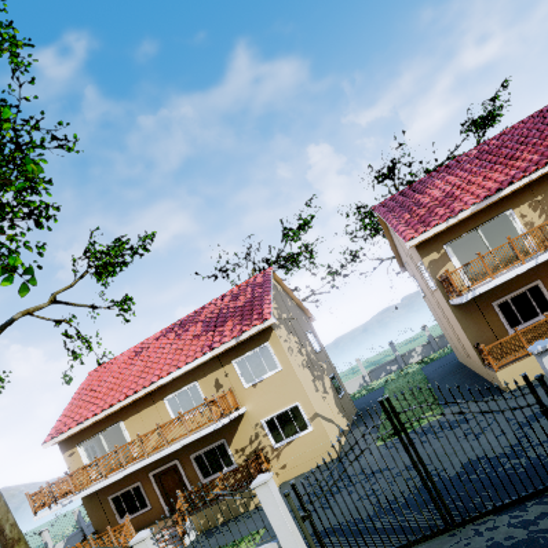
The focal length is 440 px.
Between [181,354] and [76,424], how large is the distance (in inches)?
247

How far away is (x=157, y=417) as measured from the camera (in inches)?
831

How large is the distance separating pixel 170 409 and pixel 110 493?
5.38 m

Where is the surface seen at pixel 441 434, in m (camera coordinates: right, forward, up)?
(5.72, 14.55, -5.55)

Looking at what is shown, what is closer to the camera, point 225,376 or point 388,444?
point 388,444

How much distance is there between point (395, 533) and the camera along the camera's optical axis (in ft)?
28.3

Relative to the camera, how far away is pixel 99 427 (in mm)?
21857

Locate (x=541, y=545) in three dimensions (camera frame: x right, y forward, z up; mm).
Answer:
(4224, 6538, -4318)

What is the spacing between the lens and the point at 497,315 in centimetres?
1763

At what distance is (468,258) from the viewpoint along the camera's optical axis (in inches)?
945

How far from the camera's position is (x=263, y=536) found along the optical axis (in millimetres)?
13575

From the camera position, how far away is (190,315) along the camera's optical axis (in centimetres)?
2585

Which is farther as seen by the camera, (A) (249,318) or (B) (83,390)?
(B) (83,390)

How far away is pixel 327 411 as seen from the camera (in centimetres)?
2095

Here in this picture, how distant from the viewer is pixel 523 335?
56.7ft

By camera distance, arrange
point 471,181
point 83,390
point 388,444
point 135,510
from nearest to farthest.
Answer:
point 388,444 → point 471,181 → point 135,510 → point 83,390

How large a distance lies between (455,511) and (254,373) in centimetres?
1206

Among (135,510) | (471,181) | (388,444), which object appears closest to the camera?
(388,444)

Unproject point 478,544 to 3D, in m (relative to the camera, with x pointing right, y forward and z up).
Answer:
(3.63, 7.39, -4.83)

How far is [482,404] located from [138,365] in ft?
55.9

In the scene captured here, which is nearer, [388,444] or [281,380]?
[388,444]

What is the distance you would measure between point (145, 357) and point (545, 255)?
19428mm

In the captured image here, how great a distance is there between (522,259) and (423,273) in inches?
238
